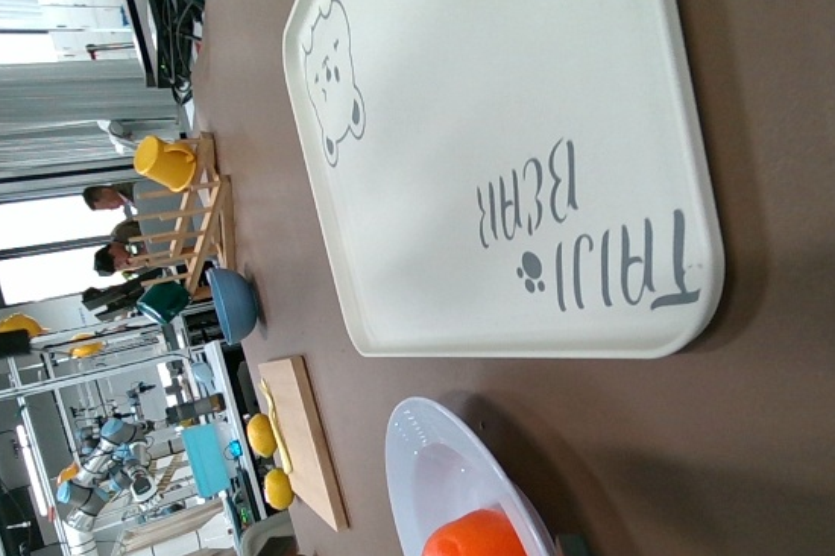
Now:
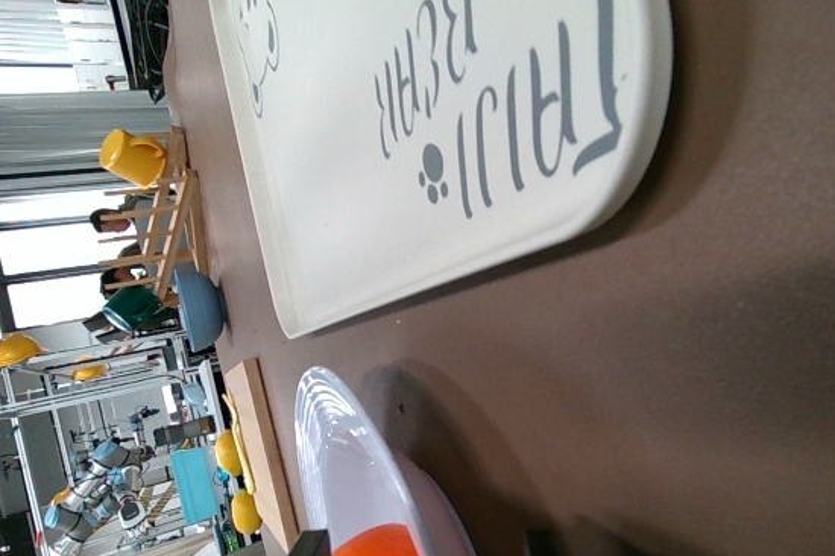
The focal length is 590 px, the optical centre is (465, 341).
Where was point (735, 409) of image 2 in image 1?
[753, 464]
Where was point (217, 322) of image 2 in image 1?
[252, 317]
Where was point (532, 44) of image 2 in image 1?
[624, 223]
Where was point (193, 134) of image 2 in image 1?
[226, 142]
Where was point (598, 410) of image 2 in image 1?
[661, 451]
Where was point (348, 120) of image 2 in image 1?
[444, 207]
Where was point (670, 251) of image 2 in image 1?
[715, 369]
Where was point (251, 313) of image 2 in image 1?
[298, 316]
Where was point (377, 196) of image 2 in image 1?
[472, 270]
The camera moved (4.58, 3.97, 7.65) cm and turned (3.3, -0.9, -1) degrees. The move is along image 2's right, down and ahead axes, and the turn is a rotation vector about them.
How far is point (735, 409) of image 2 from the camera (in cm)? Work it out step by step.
Same point in image 1: (753, 464)
Lens distortion: small
Without the rotation = (753, 464) rotated by (-3.3, 0.9, 1) degrees = (766, 506)
Disparity in y = 506 - 409 = 97 px
Pixels from centre = 506 - 341 = 165 px
Depth = (focal length * move down - pixels from centre * move ahead) / disparity = (590 * 3.97 - 165 * 7.65) / 97 = (2342.3 - 1262.25) / 97 = 1080.05 / 97 = 11.1 cm
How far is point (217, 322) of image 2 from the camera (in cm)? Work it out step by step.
Same point in image 1: (252, 317)
Lens distortion: small
Without the rotation = (252, 317) rotated by (-3.3, 0.9, 1) degrees = (263, 347)
Disparity in x = 263 - 217 = 46 px
Pixels from centre = 263 - 465 = -202 px
Depth = (focal length * move right - pixels from centre * move ahead) / disparity = (590 * 4.58 - (-202) * 7.65) / 46 = (2702.2 - (-1545.3)) / 46 = 4247.5 / 46 = 92.3 cm
